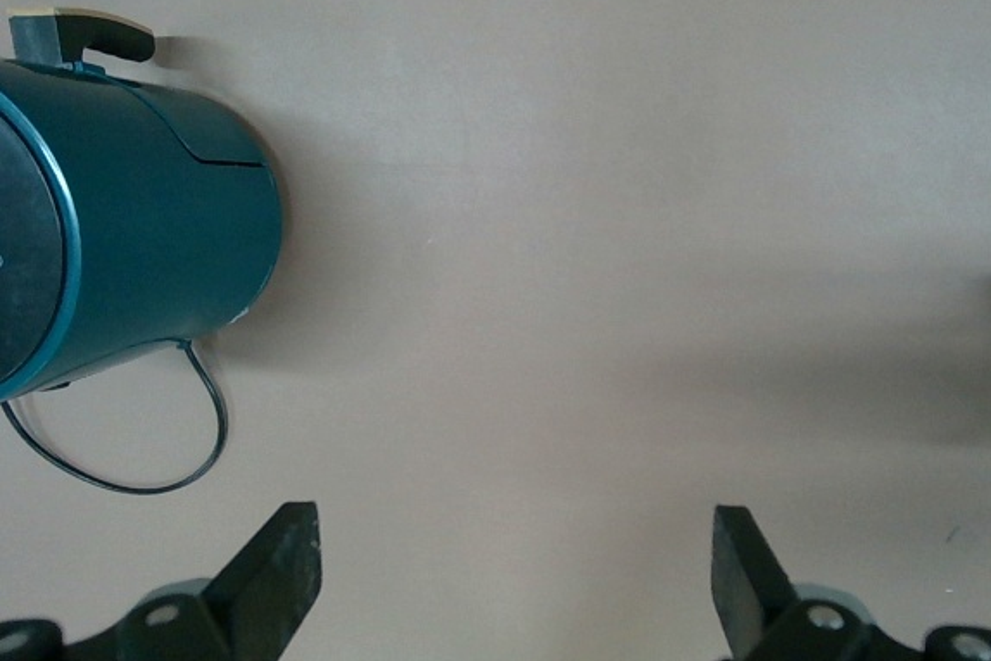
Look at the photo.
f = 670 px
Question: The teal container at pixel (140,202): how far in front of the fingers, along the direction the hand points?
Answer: Something like 11.0 in.

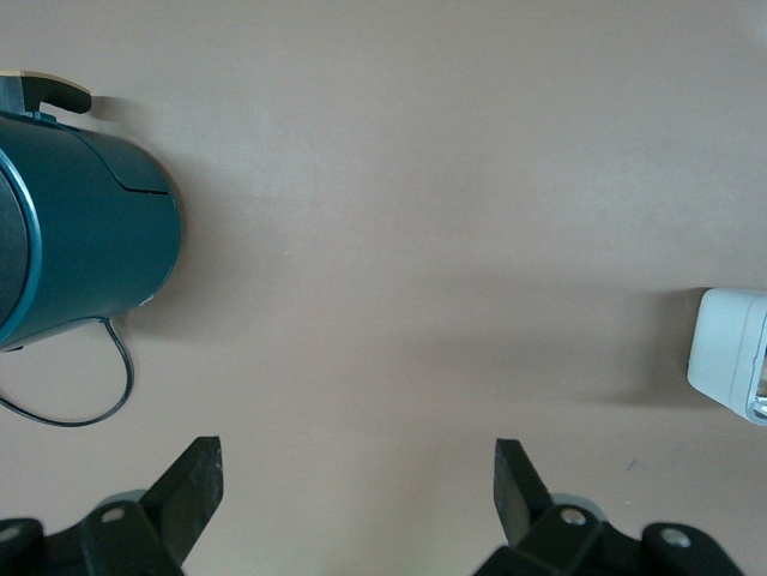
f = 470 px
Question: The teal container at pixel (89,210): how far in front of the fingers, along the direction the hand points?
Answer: Something like 10.7 in.

